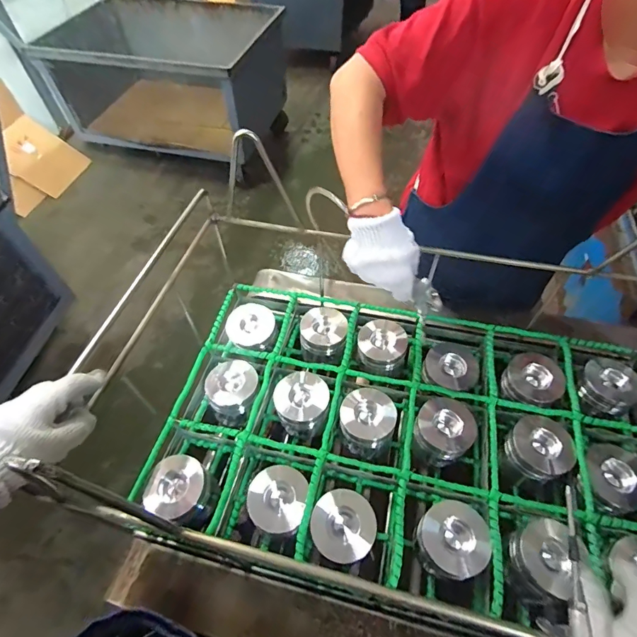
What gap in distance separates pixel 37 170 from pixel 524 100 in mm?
2587

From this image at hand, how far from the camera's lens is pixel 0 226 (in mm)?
1236

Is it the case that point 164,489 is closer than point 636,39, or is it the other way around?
point 636,39

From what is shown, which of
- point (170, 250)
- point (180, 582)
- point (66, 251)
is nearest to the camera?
point (180, 582)

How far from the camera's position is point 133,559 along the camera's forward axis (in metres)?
0.60

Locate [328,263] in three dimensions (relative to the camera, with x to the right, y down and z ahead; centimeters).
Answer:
(5.1, -27.3, 195.8)

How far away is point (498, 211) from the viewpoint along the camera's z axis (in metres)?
0.62

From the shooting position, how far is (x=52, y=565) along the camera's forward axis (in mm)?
1335

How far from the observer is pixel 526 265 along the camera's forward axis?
0.65 meters

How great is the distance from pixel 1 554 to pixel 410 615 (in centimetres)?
137.7

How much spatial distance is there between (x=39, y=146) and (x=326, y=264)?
1831 millimetres

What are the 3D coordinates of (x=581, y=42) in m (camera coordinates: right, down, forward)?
(0.336, -0.353, 0.501)

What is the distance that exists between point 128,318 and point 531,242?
1.54m

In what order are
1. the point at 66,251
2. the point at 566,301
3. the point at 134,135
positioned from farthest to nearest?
the point at 134,135
the point at 66,251
the point at 566,301

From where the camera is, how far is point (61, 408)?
1.392ft

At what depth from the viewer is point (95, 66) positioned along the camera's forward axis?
2063 millimetres

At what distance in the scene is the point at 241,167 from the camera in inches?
83.62

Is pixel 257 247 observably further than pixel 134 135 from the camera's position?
No

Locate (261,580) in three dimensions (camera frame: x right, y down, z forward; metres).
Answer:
(-0.083, 0.381, 0.571)

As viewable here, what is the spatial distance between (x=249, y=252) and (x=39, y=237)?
3.729 ft

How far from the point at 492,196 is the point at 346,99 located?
0.27 m

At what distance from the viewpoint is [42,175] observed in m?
2.25

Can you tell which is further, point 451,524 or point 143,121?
point 143,121
